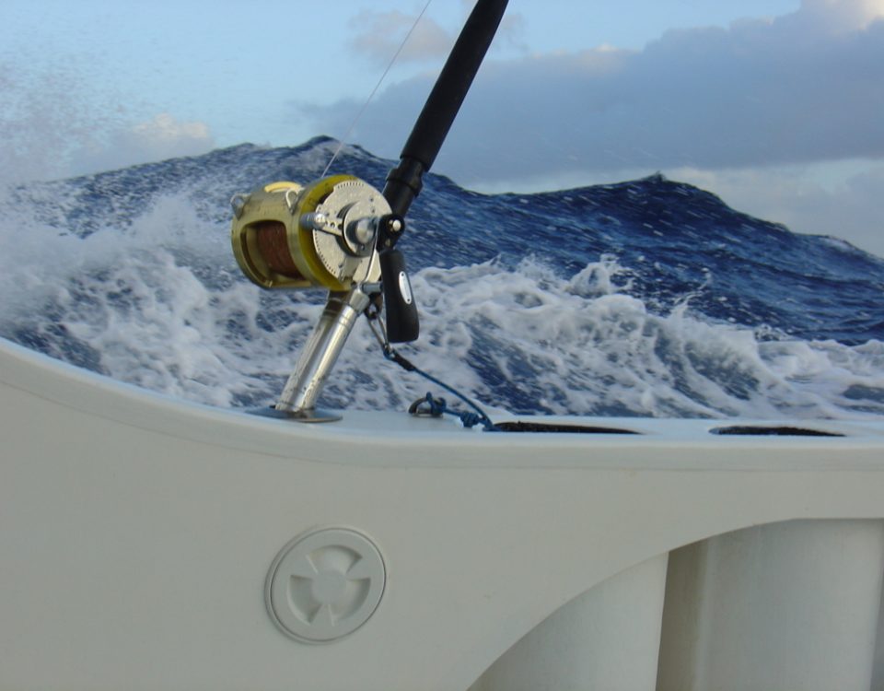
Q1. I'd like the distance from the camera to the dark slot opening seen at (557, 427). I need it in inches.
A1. 57.3 in

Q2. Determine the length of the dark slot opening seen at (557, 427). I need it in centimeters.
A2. 14.7 cm

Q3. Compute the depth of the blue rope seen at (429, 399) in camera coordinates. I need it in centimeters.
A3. 149.1 cm

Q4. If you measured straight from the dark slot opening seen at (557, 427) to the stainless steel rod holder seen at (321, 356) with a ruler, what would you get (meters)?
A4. 0.264 m

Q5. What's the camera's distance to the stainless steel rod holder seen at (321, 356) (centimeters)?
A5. 136.9 cm

